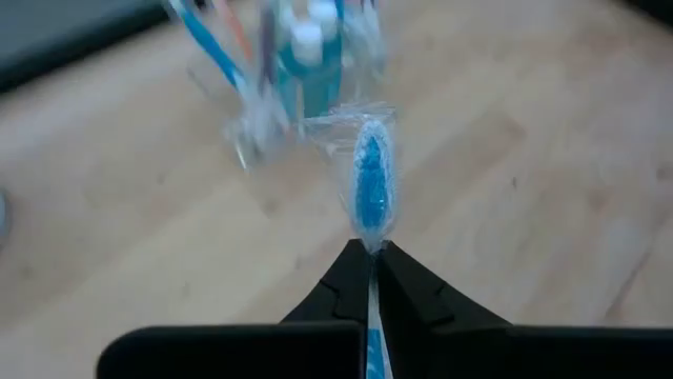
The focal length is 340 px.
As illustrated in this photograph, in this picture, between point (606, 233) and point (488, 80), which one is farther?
point (488, 80)

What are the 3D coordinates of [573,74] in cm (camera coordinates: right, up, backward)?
(26.0, 13.2, -37.4)

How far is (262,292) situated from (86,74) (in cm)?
28.2

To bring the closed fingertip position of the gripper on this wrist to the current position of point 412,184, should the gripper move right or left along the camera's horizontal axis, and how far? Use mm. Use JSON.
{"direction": "right", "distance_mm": 54}

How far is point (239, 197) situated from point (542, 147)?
0.29 m

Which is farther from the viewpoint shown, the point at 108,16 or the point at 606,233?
the point at 108,16

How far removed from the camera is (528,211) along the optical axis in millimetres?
296

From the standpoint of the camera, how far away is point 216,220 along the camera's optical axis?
27.4 centimetres

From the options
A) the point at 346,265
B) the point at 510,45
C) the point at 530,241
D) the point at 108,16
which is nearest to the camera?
the point at 346,265

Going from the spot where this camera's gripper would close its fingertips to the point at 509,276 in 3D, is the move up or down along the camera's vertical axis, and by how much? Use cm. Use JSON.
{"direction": "down", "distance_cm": 4.7}

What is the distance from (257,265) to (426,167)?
169 millimetres

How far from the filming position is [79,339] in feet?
0.76

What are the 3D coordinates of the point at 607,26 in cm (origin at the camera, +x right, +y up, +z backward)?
(32.9, 20.4, -41.4)

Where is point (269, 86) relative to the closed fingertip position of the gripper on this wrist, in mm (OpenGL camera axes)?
(-60, 95, -133)

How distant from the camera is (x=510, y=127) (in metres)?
0.34

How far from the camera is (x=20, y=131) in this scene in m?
0.30

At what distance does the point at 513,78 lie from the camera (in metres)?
0.36

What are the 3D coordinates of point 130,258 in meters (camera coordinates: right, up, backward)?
(-0.158, -0.050, -0.257)

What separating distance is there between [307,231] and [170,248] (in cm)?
10.6

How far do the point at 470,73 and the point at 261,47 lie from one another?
240 millimetres

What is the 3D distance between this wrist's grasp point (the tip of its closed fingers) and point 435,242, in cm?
18.3

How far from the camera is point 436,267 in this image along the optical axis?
0.880 feet

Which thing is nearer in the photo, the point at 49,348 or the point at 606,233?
the point at 49,348

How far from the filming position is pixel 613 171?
12.61 inches

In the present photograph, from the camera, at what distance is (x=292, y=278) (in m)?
0.26

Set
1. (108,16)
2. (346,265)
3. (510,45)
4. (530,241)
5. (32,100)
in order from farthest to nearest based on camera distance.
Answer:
1. (510,45)
2. (108,16)
3. (32,100)
4. (530,241)
5. (346,265)

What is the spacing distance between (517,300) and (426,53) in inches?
10.45
